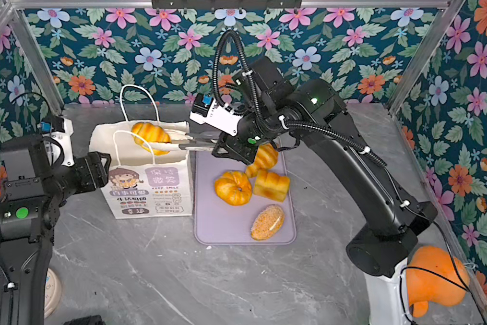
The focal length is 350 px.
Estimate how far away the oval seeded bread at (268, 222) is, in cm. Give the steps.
Actual size ≈ 10.2 cm
Opposite edges: (259, 240), (277, 205)
Apparent size = √((277 - 259)² + (240 - 205)²) = 39 px
Distance = focal length · actual size / apparent size = 350 · 10.2 / 39 = 91.5 cm
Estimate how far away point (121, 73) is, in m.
1.165
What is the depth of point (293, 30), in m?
1.048
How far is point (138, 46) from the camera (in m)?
1.086
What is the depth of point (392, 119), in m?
1.264
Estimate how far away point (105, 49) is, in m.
1.096
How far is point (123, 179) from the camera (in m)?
0.816
